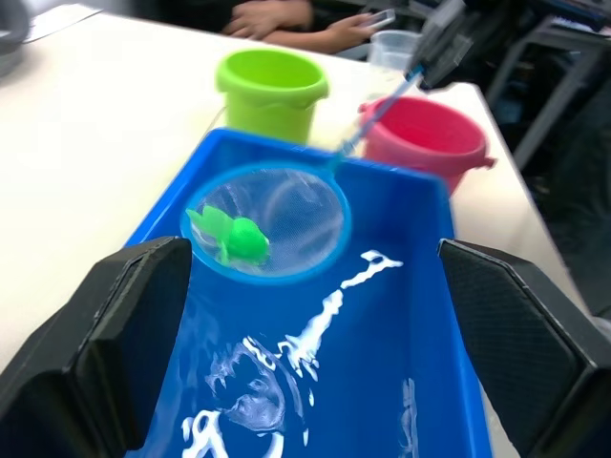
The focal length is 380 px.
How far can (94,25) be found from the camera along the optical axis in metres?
0.649

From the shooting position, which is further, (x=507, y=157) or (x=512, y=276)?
(x=507, y=157)

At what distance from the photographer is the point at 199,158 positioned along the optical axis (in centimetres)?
24.3

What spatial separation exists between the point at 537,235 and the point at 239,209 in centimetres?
32.2

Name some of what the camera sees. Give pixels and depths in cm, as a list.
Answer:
- green bucket [272,90]: 32.4 cm

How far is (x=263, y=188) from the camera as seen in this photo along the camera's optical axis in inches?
8.36

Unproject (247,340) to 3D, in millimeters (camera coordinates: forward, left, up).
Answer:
(223, 33, -65)

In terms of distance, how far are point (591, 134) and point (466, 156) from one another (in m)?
1.052

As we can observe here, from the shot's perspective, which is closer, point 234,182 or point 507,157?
point 234,182

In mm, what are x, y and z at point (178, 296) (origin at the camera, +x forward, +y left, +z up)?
(90, 30, -16)

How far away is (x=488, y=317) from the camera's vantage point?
7.7 centimetres

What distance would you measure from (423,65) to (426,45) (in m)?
0.011

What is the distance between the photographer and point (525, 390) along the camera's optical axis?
65mm

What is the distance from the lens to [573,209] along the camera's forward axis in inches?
46.46

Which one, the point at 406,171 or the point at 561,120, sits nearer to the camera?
the point at 406,171

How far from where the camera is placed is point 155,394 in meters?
0.073

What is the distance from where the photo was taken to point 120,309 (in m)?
0.061

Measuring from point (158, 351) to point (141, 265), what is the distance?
18 millimetres
